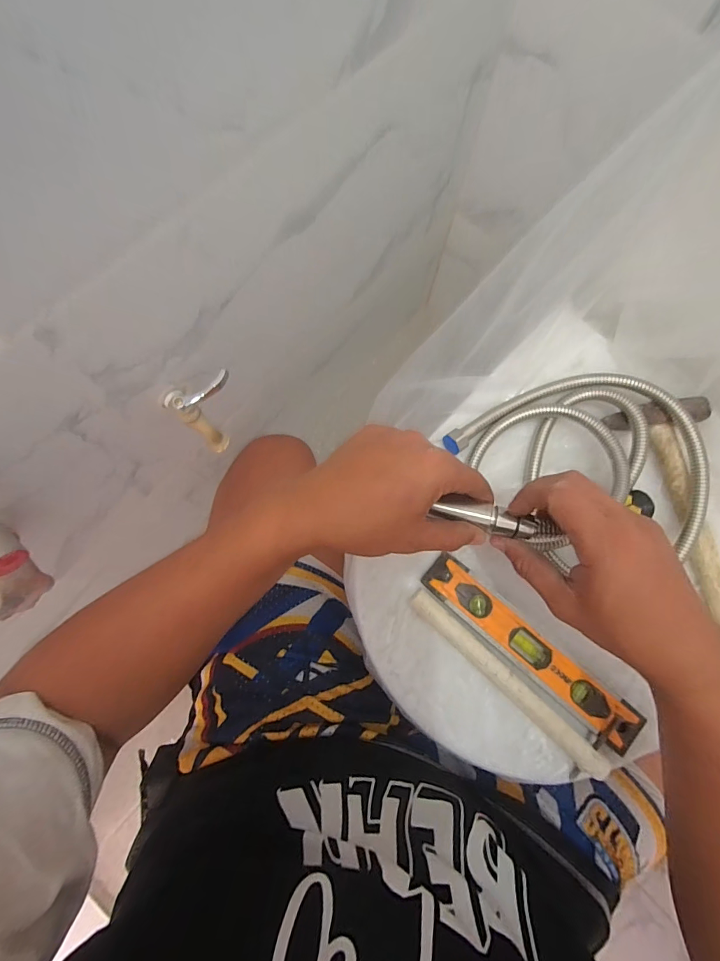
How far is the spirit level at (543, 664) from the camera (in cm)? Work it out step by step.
Opposite edges: (420, 582), (626, 755)
Actual span ≈ 24.5 cm
Apparent span = √((626 - 420)² + (755 - 582)²) = 269 px
Focal length ≈ 410 px
Distance from the camera = focal length × actual span / apparent span = 410 × 24.5 / 269 = 37.3 cm
